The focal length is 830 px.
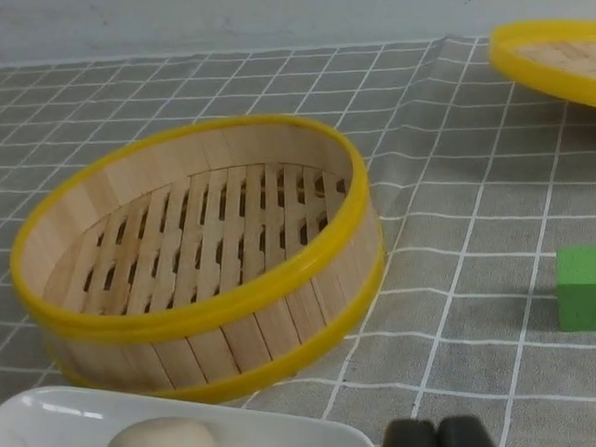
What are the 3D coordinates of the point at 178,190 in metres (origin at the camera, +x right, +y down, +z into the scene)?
(-0.087, -0.023, 0.626)

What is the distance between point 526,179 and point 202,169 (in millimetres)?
240

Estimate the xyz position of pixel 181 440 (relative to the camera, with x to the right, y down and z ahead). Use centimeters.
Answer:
(-5.5, 10.4, 40.4)

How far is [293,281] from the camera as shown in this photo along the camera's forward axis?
17.89 inches

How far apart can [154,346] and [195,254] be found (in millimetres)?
114

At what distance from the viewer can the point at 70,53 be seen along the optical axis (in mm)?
982

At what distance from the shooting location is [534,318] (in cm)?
46.6

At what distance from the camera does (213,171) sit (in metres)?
0.635

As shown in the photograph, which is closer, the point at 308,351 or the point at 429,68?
the point at 308,351

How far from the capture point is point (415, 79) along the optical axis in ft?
2.478

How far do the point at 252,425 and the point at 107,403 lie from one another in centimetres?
9.1

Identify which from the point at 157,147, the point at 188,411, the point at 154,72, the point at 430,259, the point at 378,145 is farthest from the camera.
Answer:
the point at 154,72

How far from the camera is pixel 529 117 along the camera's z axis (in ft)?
2.136

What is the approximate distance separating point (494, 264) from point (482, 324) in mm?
56

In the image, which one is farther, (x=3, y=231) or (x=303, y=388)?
(x=3, y=231)

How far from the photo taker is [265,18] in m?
0.875

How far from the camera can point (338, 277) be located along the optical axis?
47.8cm

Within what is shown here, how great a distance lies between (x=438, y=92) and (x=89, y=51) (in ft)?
1.430

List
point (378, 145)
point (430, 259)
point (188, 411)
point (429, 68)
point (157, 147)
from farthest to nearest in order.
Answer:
point (429, 68) → point (378, 145) → point (157, 147) → point (430, 259) → point (188, 411)

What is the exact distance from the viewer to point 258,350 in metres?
0.463

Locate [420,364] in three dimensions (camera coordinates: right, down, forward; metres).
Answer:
(0.068, 0.079, 0.458)

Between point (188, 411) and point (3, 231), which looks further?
point (3, 231)

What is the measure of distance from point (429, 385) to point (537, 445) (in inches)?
2.81
